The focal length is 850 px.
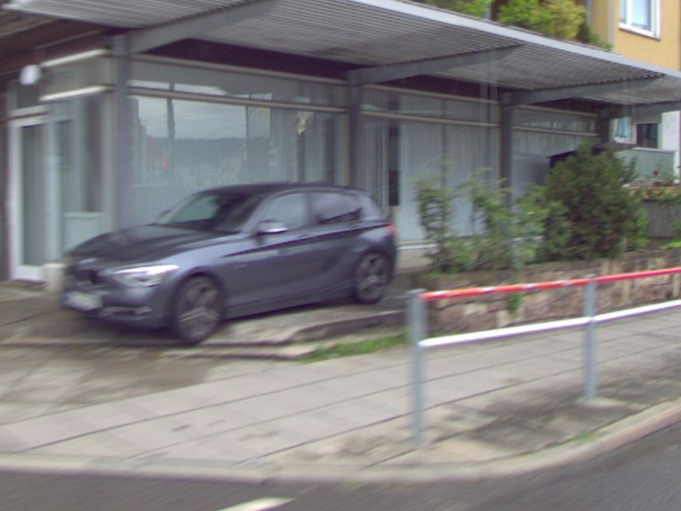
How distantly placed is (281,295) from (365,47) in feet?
13.7

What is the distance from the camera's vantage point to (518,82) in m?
15.8

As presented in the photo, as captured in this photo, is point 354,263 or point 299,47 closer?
point 354,263

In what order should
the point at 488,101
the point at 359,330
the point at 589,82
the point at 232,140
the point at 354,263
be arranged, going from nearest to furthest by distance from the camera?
1. the point at 359,330
2. the point at 354,263
3. the point at 232,140
4. the point at 589,82
5. the point at 488,101

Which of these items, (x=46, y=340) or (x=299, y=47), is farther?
(x=299, y=47)

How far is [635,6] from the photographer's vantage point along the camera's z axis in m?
22.5

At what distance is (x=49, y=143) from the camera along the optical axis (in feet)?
34.6

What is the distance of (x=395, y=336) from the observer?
8965mm

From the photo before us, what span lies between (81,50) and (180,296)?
3852 mm

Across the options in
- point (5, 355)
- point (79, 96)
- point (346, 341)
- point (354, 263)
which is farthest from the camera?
point (79, 96)

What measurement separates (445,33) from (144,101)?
3.83 metres

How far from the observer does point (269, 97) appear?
39.9ft

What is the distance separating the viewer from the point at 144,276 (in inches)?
309

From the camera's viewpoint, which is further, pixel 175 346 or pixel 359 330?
pixel 359 330

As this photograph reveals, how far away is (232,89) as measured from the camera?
11.6m

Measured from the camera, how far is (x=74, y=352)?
7698 mm

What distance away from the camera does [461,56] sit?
11897 millimetres

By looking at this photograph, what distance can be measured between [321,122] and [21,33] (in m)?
4.79

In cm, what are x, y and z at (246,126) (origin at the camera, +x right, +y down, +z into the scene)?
(-133, -175, 1186)

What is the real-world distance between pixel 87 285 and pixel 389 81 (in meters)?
7.48

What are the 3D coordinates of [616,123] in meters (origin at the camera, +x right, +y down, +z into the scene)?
(6.02, -2.84, 20.14)

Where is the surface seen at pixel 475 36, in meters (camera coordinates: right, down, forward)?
(1.68, -2.69, 11.17)

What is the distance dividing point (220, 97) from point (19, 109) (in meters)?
3.12
